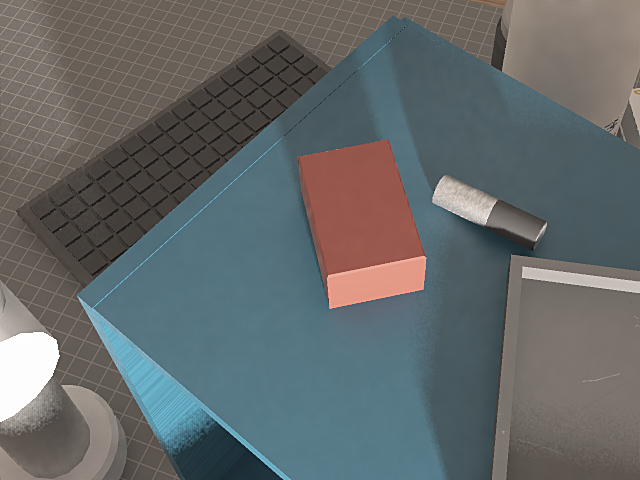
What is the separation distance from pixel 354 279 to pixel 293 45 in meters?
0.53

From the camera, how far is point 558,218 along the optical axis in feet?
1.35

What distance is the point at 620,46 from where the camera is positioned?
0.55 metres

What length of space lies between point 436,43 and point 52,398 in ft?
1.03

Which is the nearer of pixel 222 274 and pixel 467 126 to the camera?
pixel 222 274

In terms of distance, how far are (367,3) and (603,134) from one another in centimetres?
51.5

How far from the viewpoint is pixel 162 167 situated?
2.590 feet

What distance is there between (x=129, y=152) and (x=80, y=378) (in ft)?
0.68

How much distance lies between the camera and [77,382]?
27.66 inches

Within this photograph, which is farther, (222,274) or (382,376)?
(222,274)

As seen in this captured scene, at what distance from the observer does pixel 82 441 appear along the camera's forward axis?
62.4 centimetres

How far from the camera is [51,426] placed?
0.57m

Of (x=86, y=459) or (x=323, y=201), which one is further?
(x=86, y=459)

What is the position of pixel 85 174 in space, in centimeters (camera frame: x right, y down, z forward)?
(-20.3, -5.7, 79.3)

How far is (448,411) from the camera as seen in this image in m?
0.36

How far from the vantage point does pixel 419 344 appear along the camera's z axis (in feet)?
1.25

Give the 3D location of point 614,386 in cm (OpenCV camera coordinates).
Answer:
(11.7, 5.8, 36.4)
